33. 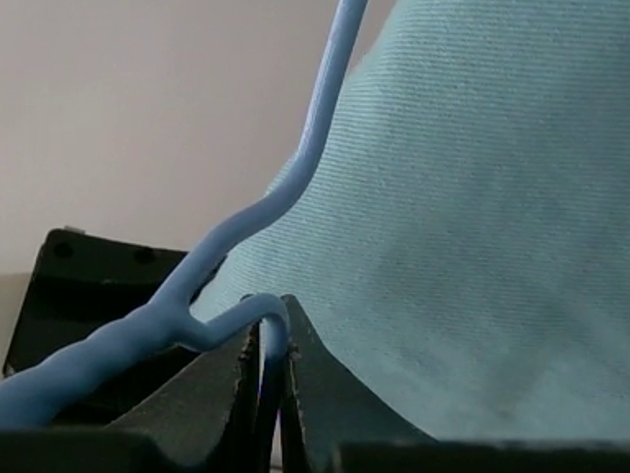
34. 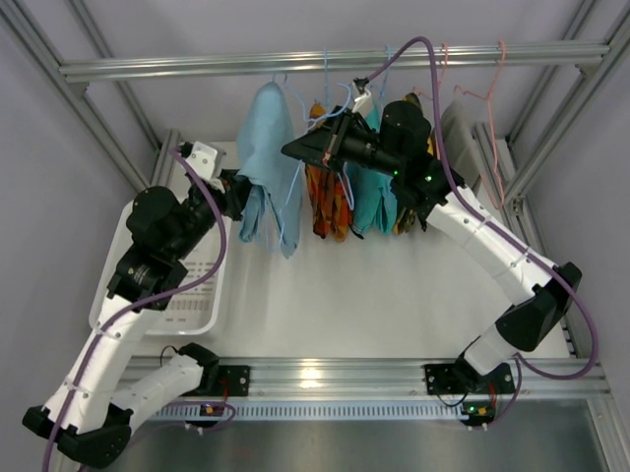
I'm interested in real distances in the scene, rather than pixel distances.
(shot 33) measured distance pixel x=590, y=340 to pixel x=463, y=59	95 mm
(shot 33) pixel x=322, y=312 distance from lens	186 mm
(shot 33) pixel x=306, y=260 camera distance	179 mm
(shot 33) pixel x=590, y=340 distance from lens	195 mm
